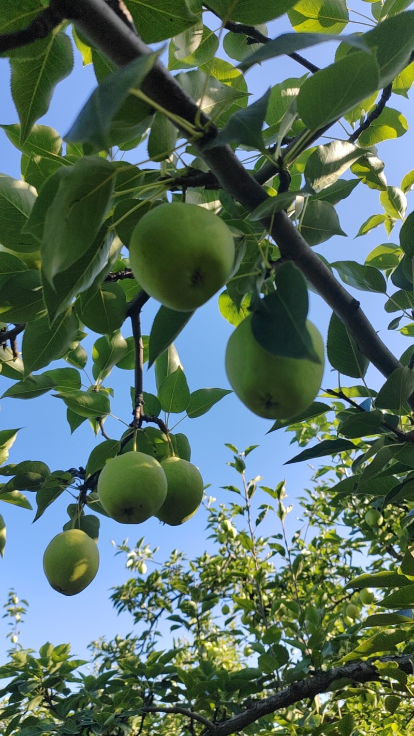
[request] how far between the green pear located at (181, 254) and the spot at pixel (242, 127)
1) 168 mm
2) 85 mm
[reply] 2
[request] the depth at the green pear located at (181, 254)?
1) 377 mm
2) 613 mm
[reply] 1
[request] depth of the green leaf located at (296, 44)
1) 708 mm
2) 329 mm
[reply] 2
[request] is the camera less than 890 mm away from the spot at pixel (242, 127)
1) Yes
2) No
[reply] 1
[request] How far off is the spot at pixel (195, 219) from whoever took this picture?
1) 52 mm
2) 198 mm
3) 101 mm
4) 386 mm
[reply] 4
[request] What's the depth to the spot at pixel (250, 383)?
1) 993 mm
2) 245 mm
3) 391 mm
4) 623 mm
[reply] 3
